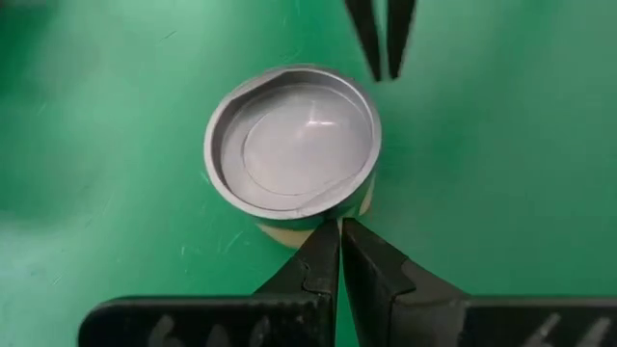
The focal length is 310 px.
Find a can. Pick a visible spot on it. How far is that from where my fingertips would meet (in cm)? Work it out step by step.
Where the fingertips would meet: at (340, 231), depth ≈ 11.0 cm
Can: at (292, 143), depth ≈ 11.0 cm
Forward = object depth - fingertip depth = 11.0 - 11.0 = 0.0 cm
Right of the fingertips ≈ -1.7 cm
Down from the fingertips ≈ -3.1 cm
Total distance = √(forward² + right² + down²) = √(0.0² + (-1.7)² + (-3.1)²) = 3.5 cm
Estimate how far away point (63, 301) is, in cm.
15.2
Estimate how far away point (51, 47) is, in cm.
23.7
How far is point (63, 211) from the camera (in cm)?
17.4
